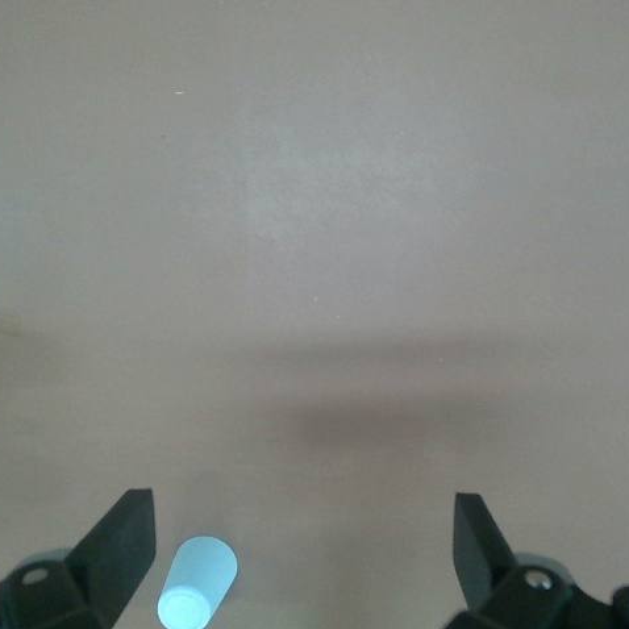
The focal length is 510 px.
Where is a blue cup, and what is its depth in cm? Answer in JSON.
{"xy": [198, 584], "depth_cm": 53.0}
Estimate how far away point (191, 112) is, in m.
0.539
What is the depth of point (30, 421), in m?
0.590
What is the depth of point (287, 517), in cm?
60.1
